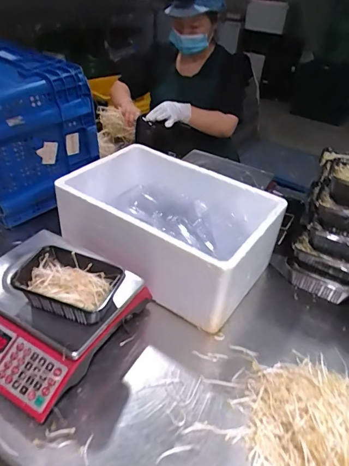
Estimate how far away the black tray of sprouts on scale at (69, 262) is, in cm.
67.5
